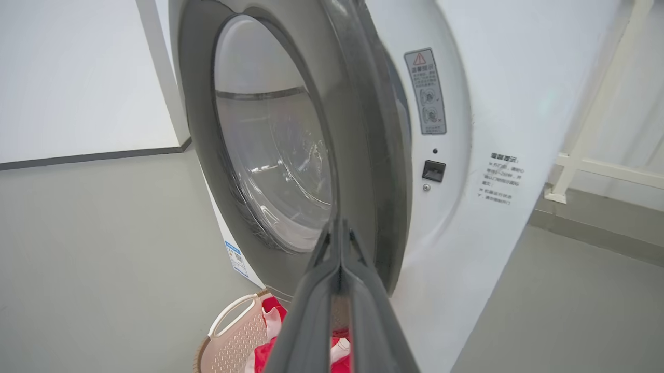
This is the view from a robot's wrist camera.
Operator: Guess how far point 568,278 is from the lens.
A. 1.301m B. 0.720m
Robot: B. 0.720m
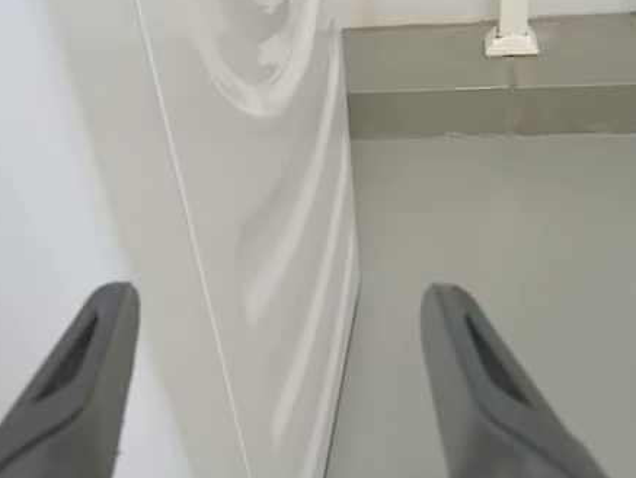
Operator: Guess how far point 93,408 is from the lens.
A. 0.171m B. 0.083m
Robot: B. 0.083m
